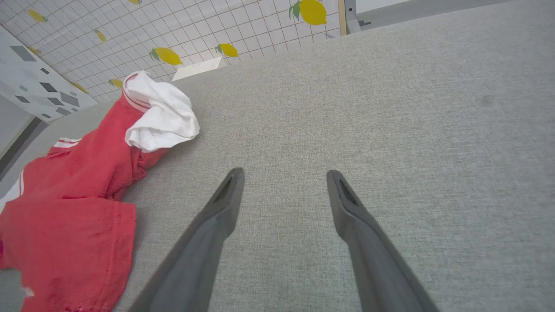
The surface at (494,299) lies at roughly 4.1 inches from the camera.
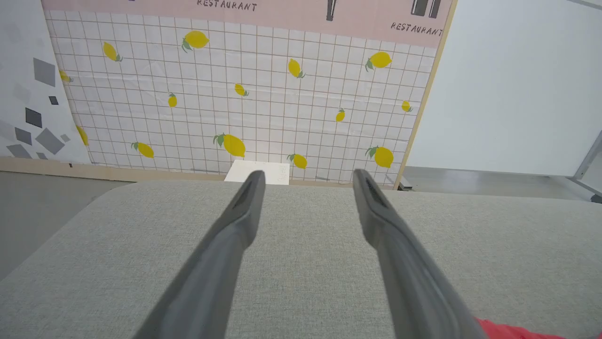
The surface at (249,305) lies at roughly 8.4 inches from the camera.
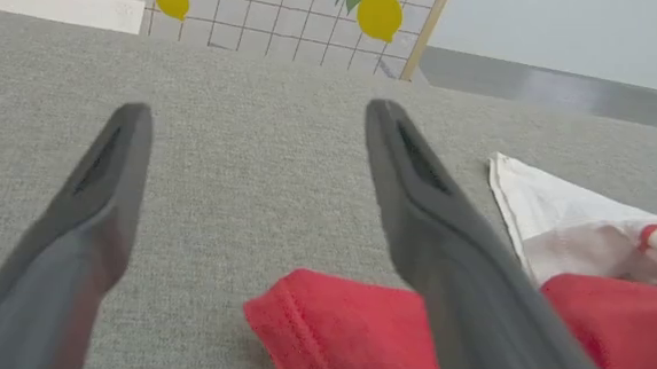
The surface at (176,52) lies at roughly 13.6 inches from the camera.
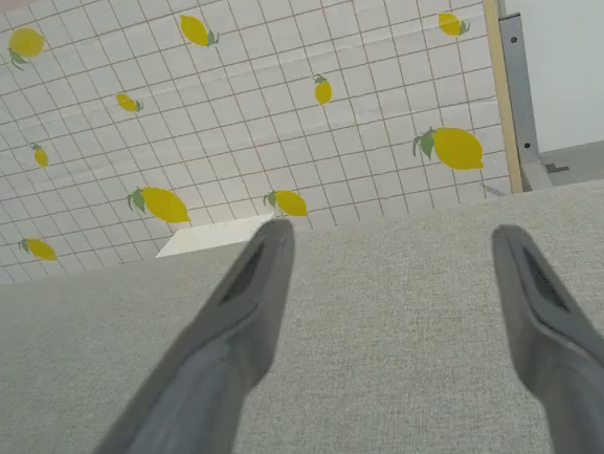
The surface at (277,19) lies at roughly 33.0 inches from the camera.
